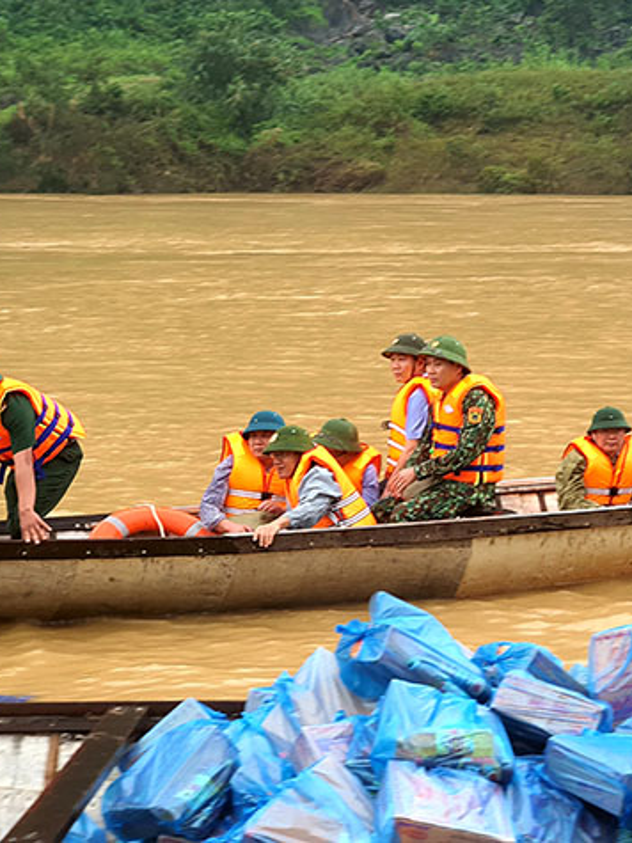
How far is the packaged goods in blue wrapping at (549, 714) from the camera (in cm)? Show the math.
Endpoints: (494, 688), (604, 730)
True span ≈ 30.5 cm
Apparent span = sqrt((604 - 494)^2 + (730 - 688)^2) = 118 px
Focal length ≈ 1530 px
Depth = focal length * true span / apparent span = 1530 * 30.5 / 118 = 395.5 cm
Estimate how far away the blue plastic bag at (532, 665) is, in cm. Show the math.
Endpoints: (473, 653), (591, 696)
True span ≈ 33.8 cm
Apparent span = sqrt((591 - 473)^2 + (696 - 653)^2) = 126 px
Depth = focal length * true span / apparent span = 1530 * 33.8 / 126 = 410.4 cm
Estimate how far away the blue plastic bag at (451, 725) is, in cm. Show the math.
Endpoints: (373, 734), (511, 747)
True span ≈ 34.0 cm
Apparent span = sqrt((511 - 373)^2 + (747 - 734)^2) = 139 px
Depth = focal length * true span / apparent span = 1530 * 34.0 / 139 = 374.2 cm
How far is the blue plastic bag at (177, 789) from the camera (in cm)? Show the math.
Endpoints: (112, 833), (228, 723)
True span ≈ 40.3 cm
Apparent span = sqrt((228 - 112)^2 + (833 - 723)^2) = 160 px
Depth = focal length * true span / apparent span = 1530 * 40.3 / 160 = 385.4 cm
